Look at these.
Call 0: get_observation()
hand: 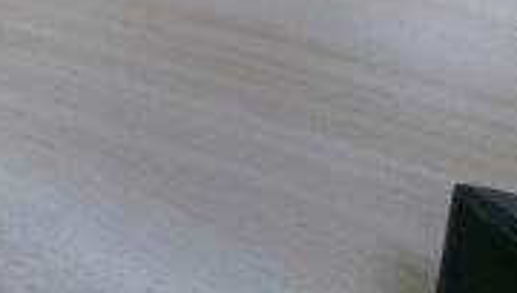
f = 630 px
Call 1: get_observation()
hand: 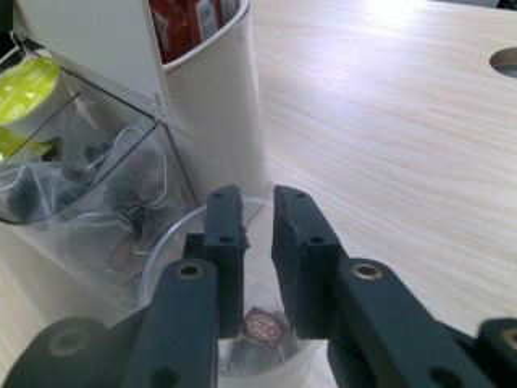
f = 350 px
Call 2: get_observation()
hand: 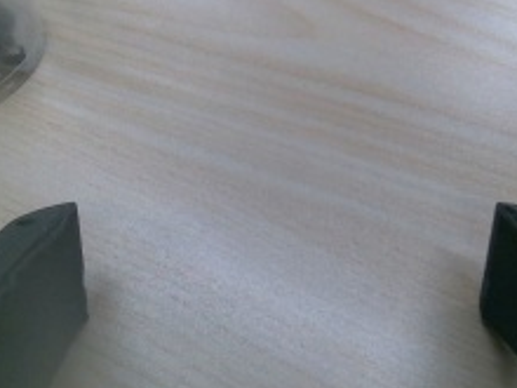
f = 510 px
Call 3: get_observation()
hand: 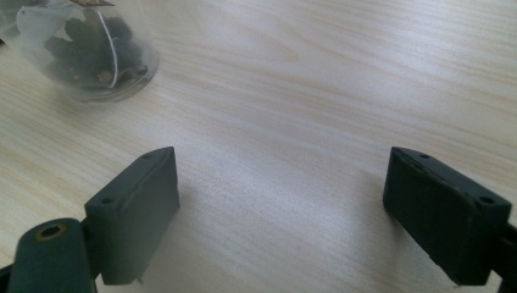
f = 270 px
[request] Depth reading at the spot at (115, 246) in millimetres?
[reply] 62
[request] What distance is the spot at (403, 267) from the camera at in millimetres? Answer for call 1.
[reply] 217
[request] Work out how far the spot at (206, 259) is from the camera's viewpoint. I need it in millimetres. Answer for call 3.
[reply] 106
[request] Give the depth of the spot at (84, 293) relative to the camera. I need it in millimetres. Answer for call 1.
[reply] 230
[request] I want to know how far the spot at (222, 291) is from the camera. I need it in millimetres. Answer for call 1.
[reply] 79
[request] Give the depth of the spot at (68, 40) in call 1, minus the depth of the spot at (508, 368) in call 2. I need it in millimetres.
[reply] 54
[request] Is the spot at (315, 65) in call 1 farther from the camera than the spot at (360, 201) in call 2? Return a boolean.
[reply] true
